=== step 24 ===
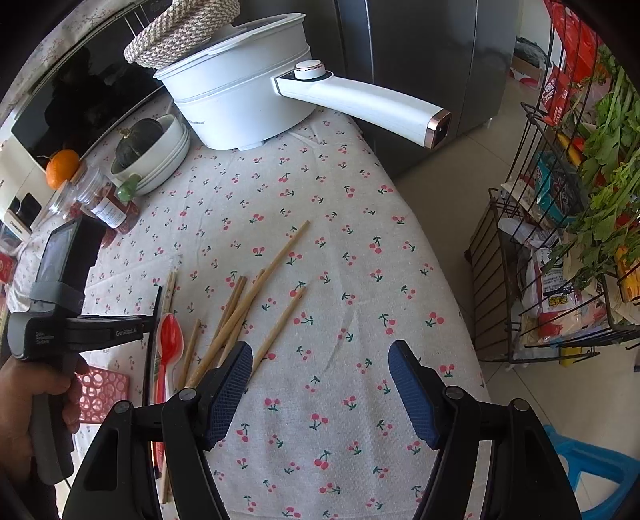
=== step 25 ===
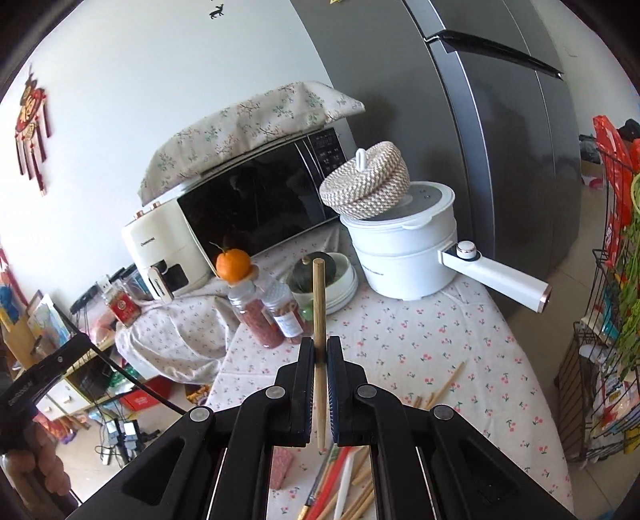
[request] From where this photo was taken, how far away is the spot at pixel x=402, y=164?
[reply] 37.2 centimetres
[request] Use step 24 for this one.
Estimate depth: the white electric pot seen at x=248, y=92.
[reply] 23.1 centimetres
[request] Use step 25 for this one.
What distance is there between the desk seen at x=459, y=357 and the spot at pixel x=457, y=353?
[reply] 0.9 centimetres
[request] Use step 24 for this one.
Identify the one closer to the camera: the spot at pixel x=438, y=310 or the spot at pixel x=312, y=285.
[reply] the spot at pixel x=438, y=310
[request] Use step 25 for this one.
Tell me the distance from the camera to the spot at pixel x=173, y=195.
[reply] 64.5 centimetres
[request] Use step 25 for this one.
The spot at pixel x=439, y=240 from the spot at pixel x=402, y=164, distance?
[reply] 14.6 centimetres
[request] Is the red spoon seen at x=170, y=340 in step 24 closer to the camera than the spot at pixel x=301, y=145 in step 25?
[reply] yes
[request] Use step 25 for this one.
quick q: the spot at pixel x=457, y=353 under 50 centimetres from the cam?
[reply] yes
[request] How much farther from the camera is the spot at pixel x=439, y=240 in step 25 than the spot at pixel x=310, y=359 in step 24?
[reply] 18.9 centimetres
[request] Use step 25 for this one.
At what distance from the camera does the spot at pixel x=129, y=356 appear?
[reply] 64.5 centimetres
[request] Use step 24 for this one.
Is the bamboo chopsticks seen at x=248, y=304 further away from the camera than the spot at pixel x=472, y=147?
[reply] no
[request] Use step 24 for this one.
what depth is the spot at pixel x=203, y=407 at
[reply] 6.8 centimetres
